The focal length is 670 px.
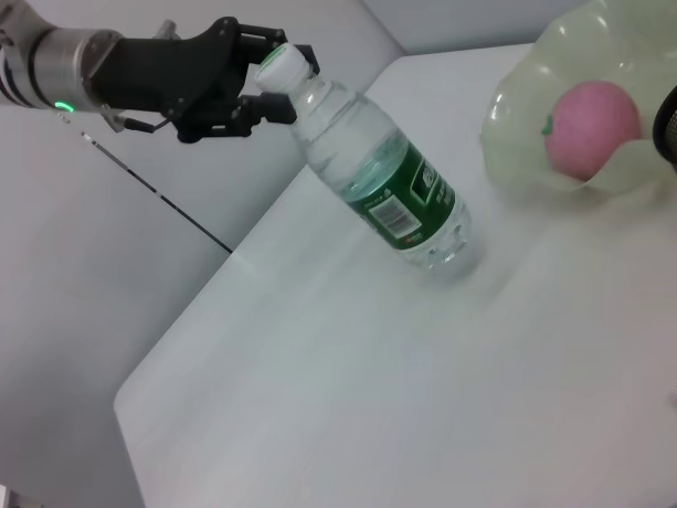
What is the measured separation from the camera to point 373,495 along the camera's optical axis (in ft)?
1.450

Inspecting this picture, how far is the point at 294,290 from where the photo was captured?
702 mm

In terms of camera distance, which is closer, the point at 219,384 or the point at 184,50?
the point at 184,50

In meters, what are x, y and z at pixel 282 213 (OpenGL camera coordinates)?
(-0.072, 0.052, -0.859)

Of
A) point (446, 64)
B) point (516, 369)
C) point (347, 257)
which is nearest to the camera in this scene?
point (516, 369)

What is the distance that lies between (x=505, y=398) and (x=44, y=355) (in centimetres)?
61.8

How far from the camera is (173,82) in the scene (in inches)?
17.87

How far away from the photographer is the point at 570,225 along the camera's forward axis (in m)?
0.474

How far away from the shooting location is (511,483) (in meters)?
0.375

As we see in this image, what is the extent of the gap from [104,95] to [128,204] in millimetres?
383

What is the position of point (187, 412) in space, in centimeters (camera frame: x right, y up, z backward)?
(-15.6, -16.4, -69.6)

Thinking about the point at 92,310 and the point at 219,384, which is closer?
the point at 219,384

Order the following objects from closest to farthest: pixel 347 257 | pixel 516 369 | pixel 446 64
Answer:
pixel 516 369, pixel 347 257, pixel 446 64

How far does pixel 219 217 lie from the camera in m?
0.909

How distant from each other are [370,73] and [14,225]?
492mm

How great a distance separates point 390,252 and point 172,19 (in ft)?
1.361

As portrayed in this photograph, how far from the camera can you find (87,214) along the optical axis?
0.826 meters

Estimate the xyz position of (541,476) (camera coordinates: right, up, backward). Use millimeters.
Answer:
(111, -121, -365)

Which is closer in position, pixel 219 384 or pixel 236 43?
pixel 236 43

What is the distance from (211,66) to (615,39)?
30.6 cm

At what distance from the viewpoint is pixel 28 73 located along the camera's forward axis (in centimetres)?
48.9

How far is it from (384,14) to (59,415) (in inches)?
25.83

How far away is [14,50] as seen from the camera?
47.8 cm
